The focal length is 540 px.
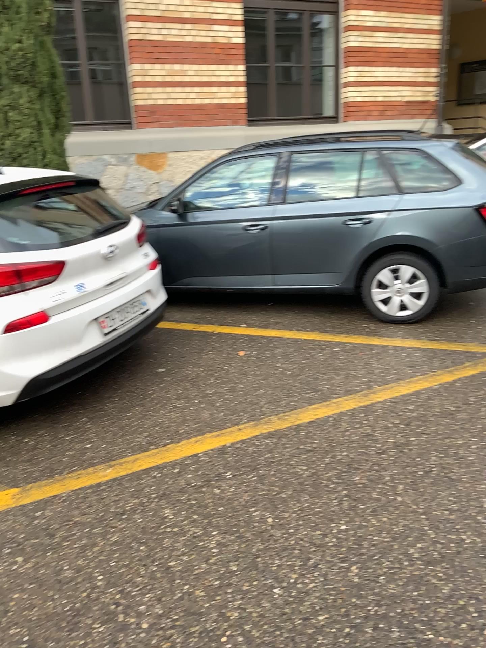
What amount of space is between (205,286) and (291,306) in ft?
2.62

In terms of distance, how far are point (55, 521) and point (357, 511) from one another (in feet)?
4.28

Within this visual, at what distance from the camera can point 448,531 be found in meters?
2.15

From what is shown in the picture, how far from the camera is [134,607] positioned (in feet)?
6.23

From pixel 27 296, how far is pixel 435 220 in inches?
118

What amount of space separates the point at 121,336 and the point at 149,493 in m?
1.19

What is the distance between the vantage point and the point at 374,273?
434 cm

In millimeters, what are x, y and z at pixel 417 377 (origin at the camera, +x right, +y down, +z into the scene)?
(1130, 388, 3461)

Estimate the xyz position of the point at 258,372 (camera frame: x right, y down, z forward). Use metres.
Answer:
(0.11, 0.38, 3.68)

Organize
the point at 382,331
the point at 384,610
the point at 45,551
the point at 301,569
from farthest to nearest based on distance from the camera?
the point at 382,331 → the point at 45,551 → the point at 301,569 → the point at 384,610

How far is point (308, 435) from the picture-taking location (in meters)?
2.90

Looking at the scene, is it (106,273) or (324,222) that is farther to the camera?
(324,222)

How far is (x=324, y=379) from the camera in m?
3.52

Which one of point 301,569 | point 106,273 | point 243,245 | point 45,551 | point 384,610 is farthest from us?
point 243,245

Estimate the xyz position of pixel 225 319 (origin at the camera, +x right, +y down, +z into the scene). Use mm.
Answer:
(-145, 18, 4691)

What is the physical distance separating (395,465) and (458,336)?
5.79 ft

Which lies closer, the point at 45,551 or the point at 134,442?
the point at 45,551

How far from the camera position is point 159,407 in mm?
3295

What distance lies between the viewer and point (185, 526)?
2.27 meters

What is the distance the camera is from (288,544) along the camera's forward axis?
84.4 inches

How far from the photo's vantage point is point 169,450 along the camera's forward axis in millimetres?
2824

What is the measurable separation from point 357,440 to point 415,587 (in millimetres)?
960

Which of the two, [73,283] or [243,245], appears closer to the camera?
[73,283]
